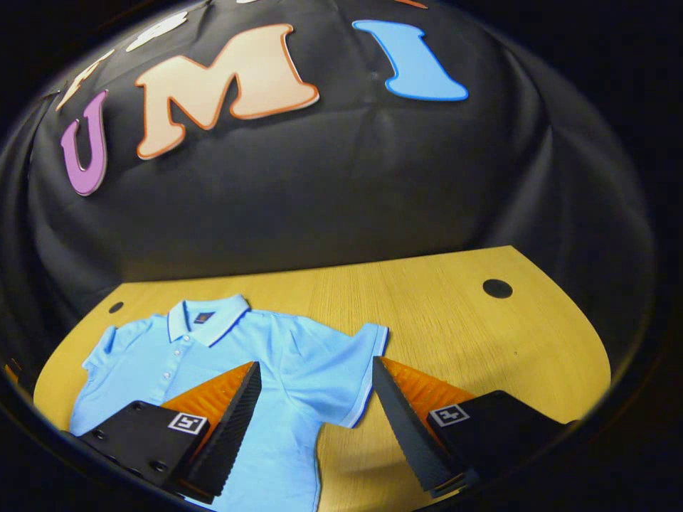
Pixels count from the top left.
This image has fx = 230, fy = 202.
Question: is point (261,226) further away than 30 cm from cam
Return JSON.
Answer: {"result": true}

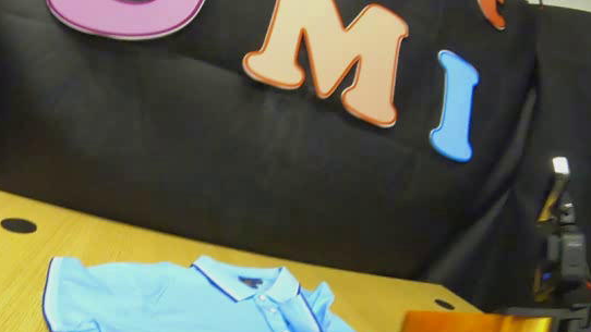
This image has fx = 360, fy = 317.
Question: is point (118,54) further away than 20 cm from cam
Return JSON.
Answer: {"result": true}

